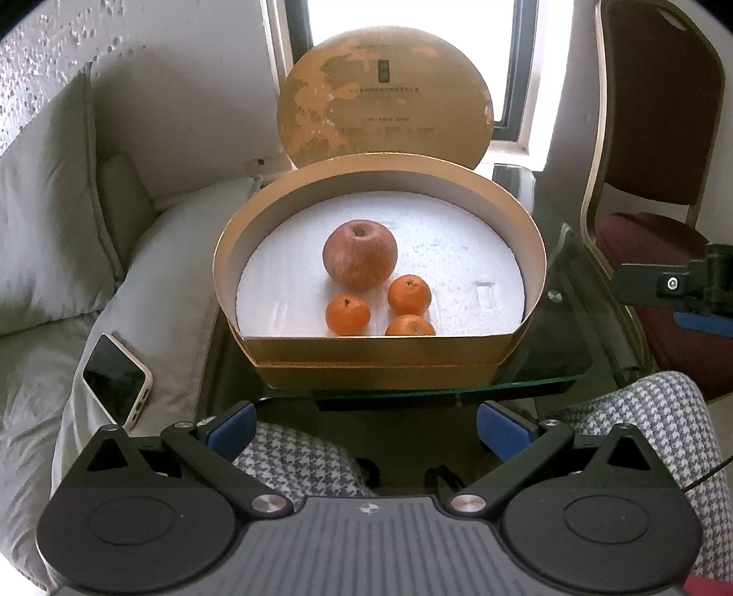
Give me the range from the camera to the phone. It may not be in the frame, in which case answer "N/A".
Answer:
33.4 centimeters
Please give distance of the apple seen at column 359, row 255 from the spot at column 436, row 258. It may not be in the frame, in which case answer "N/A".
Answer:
11.8 centimeters
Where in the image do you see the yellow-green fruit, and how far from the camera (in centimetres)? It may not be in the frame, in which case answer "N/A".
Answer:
N/A
